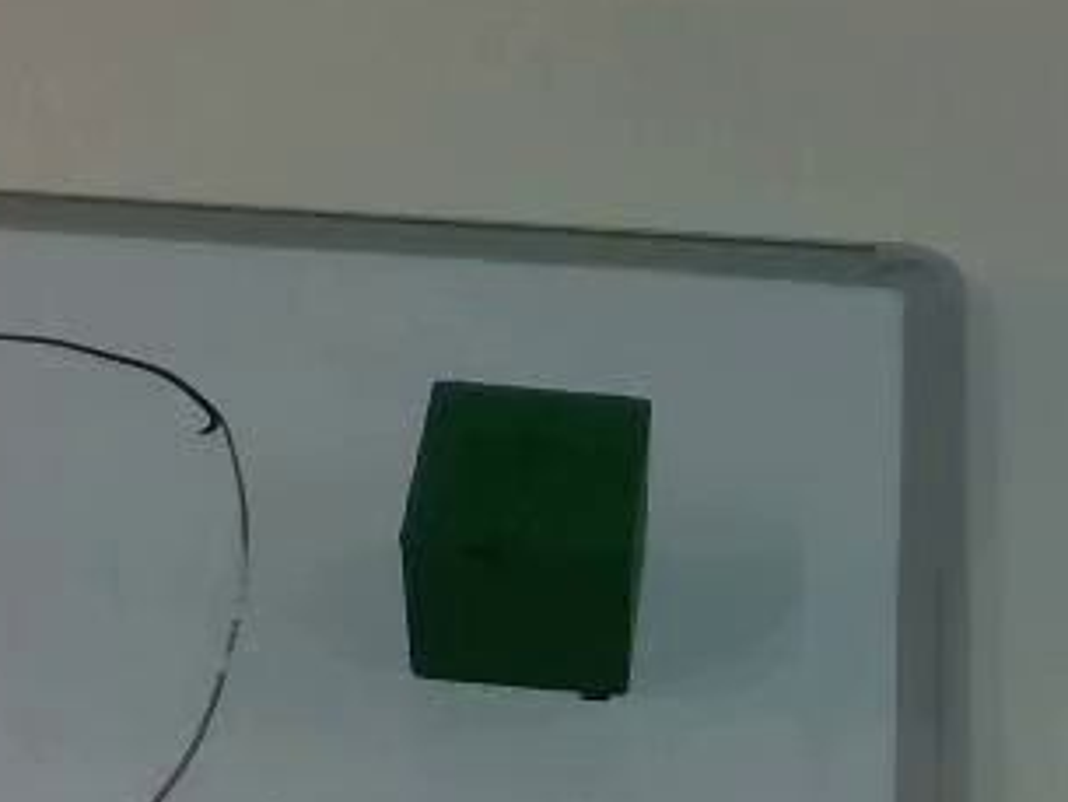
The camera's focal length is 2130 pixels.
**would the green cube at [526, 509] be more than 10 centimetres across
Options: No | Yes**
No

